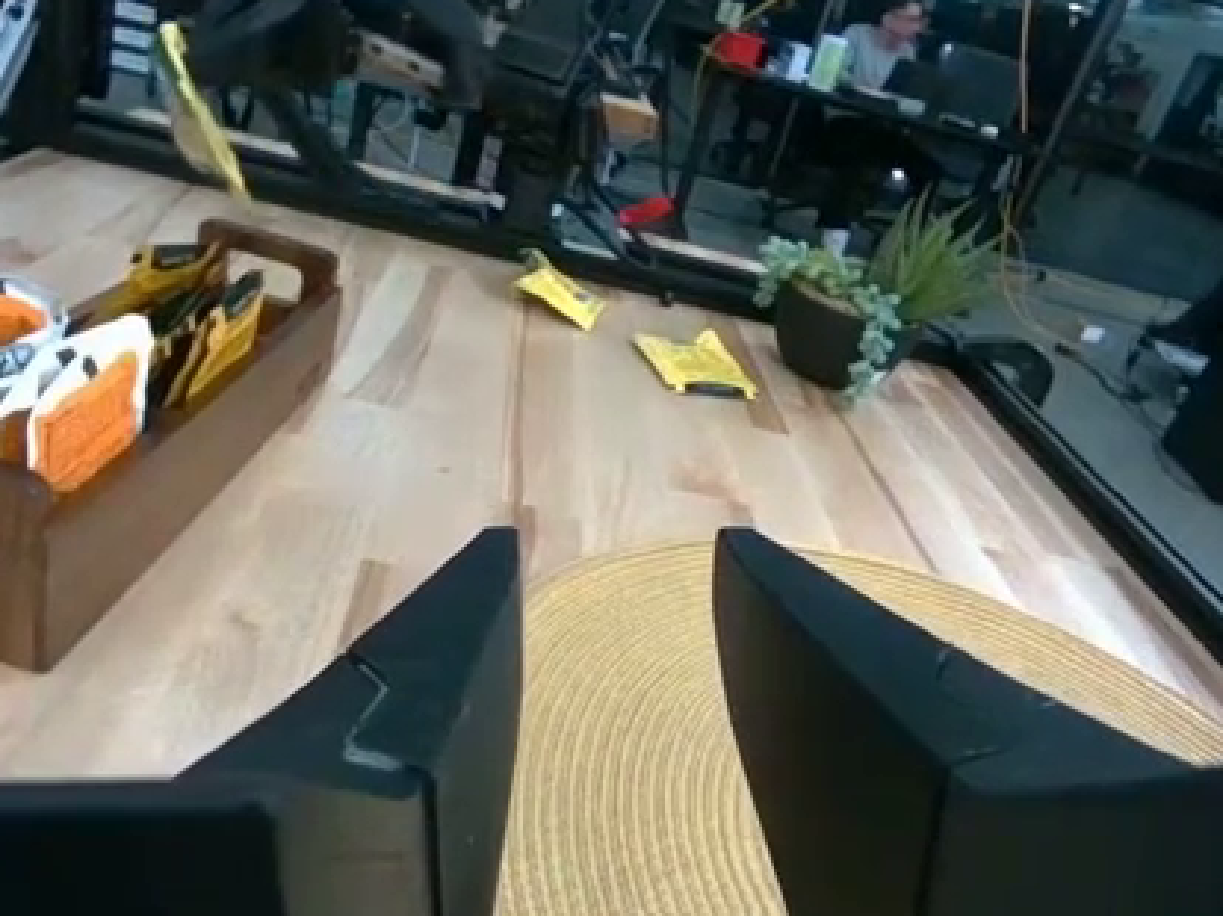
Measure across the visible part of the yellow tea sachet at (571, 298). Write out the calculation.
True span ≈ 6.2 cm
Edge pixels: (527, 269), (598, 316)
Apparent span = √((598 - 527)² + (316 - 269)²) = 85 px
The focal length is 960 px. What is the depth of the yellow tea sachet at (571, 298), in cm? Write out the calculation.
Depth = focal length × true span / apparent span = 960 × 6.2 / 85 = 70.0 cm
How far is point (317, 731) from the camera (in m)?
0.06
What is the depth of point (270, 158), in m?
0.75
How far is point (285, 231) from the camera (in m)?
0.68
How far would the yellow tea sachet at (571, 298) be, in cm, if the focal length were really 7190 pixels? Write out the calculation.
Depth = focal length × true span / apparent span = 7190 × 6.2 / 85 = 524.4 cm
